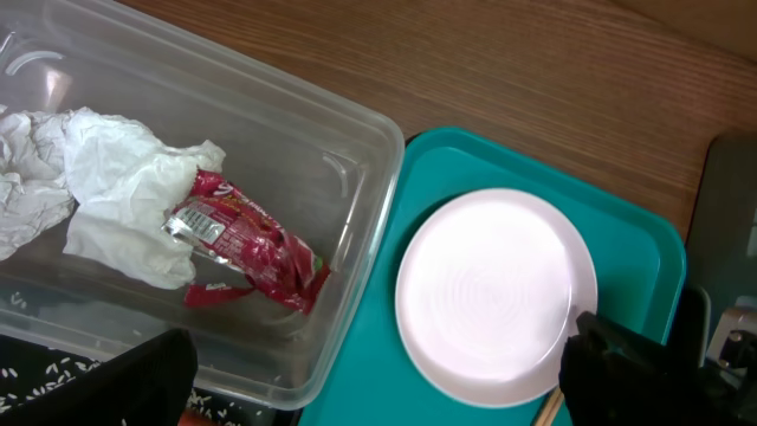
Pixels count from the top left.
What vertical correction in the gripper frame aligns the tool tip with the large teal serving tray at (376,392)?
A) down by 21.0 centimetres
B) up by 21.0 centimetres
A
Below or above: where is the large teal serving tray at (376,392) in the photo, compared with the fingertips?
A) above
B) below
B
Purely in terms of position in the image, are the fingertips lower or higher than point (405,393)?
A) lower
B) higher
B
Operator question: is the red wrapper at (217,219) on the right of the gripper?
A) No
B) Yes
A
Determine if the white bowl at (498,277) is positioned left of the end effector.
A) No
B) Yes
A
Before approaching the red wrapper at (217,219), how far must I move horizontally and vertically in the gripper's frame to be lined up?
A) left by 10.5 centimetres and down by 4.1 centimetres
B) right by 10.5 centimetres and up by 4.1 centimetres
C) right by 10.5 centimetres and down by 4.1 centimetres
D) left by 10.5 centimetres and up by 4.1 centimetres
A
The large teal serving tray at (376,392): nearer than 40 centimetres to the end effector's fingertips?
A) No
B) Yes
B
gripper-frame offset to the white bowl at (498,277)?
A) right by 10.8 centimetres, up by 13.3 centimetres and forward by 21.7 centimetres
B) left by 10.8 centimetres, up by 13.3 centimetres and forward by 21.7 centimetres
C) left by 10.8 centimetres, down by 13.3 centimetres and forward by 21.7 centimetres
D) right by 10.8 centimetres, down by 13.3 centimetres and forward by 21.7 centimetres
D
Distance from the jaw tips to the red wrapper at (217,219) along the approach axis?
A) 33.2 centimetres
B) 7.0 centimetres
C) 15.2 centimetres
C
